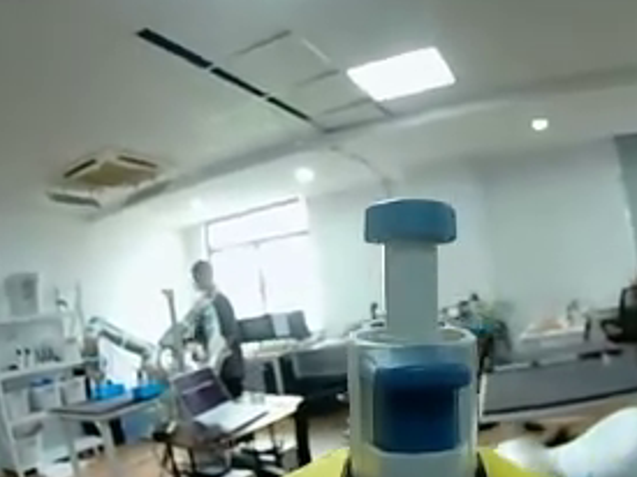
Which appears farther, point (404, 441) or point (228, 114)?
point (228, 114)

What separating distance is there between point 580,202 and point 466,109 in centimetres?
198.9

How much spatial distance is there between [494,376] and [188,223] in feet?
16.773

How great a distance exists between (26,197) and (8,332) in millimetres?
1291

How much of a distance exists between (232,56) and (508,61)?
1.814 metres

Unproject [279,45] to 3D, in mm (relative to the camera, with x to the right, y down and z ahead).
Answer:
(-252, -1081, 2620)

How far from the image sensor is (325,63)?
2.915 m

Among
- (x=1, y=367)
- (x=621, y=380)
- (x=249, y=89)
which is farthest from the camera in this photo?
(x=1, y=367)

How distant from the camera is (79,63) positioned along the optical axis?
92.64 inches

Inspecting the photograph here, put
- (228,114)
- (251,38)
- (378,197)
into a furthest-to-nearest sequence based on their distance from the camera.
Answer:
1. (378,197)
2. (228,114)
3. (251,38)

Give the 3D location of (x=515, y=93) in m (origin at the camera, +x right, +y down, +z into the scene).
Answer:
(1.468, -1.138, 3.451)

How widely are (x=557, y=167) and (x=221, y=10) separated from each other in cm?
399.6

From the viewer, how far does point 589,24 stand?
2.472 meters

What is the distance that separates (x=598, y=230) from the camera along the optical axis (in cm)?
455.5

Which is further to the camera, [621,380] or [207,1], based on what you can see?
[207,1]

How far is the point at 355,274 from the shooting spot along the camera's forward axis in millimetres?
5643

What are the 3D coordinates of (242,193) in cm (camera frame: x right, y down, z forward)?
(-85.2, -49.9, 540.5)

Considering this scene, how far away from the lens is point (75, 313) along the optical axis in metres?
4.641

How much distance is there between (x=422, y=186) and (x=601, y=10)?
125.65 inches

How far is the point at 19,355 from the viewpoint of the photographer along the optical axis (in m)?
4.012

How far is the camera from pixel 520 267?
4857mm

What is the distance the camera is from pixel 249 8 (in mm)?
2204
